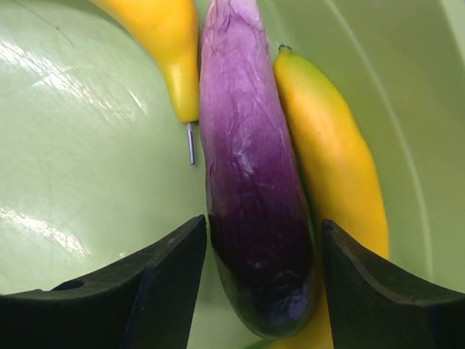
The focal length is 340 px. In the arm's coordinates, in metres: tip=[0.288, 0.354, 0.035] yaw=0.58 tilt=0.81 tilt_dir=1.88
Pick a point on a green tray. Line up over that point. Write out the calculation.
Green tray: pixel (72, 182)
Where the gripper would land: (261, 225)
Gap right in the image ≈ -0.081 m
Gap up in the image ≈ 0.019 m
Image right, in the arm's axes = (cos(yaw), sin(yaw)) = (cos(0.58), sin(0.58)) = (0.836, 0.548)
Image up, in the arm's axes = (-sin(yaw), cos(yaw)) = (-0.548, 0.836)
Move = gap right * image right + gap up * image up = -0.081 * (0.836, 0.548) + 0.019 * (-0.548, 0.836) = (-0.078, -0.029) m
Target = tip + move = (0.288, 0.354) + (-0.078, -0.029) = (0.210, 0.325) m
Length of the move = sqrt((-0.078)^2 + (-0.029)^2) = 0.083 m
Already lined up (within 0.02 m)? 0.083 >= 0.02, so no
